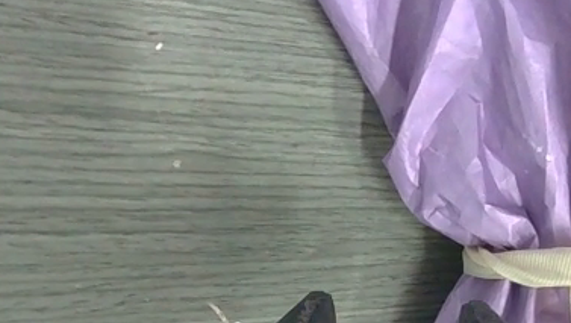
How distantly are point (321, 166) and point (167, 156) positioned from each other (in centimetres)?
4.2

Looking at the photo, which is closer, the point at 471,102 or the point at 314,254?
the point at 471,102

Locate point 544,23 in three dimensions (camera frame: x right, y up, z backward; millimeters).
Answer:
(63, 34, -155)

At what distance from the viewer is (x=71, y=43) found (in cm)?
17.4

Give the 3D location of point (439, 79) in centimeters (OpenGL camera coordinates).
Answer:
(4.0, 2.1, -16.6)

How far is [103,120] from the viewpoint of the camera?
177 millimetres

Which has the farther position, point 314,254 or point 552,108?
point 314,254

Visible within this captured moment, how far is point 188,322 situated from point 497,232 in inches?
3.50

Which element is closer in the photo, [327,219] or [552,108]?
[552,108]

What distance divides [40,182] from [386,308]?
0.103 metres

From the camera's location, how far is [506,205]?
0.543 ft

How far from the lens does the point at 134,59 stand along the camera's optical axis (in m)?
0.177

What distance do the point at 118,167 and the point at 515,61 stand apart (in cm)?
10.4

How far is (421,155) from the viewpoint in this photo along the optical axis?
17.3 cm

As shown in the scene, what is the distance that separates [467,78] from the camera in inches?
6.51

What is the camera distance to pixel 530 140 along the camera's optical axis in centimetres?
16.0

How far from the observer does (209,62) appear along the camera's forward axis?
18.2 centimetres

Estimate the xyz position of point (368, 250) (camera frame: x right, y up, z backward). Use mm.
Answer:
(26, -27, -197)

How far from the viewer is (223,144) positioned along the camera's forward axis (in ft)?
0.606
